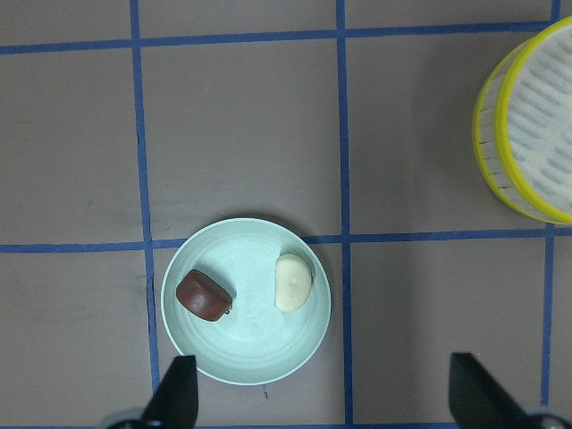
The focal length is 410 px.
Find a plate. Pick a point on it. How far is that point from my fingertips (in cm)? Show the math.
Where the fingertips would meet: pixel (320, 364), depth ≈ 16.0 cm
Plate: pixel (250, 353), depth ≈ 51.2 cm
Ahead = object depth − fingertip depth = 51.2 − 16.0 = 35.2 cm
Right of the fingertips ≈ -6.0 cm
Down from the fingertips ≈ 11.5 cm
Total distance = √(ahead² + right² + down²) = √(35.2² + (-6.0)² + 11.5²) = 37.5 cm
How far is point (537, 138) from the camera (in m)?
0.449
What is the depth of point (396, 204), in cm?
49.7
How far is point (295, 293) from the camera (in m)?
0.466
